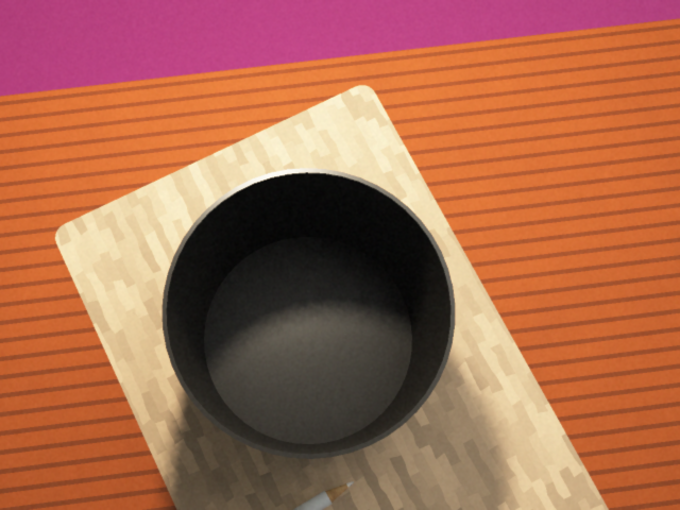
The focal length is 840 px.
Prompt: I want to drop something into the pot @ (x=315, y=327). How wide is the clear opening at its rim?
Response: 8.7 inches

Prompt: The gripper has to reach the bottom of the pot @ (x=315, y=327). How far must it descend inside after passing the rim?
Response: 7.1 inches

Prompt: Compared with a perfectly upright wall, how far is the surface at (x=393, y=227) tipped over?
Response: 2 degrees

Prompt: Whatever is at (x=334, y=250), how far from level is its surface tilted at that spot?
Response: 0 degrees

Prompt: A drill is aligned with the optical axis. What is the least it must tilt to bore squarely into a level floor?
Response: 13 degrees

